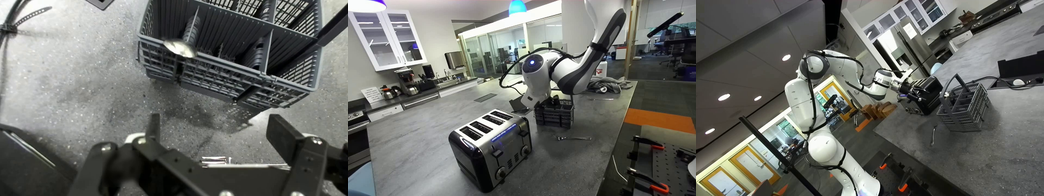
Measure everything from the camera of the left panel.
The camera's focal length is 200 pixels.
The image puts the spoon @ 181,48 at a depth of 0.200 meters.
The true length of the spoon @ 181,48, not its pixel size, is 0.036 meters.
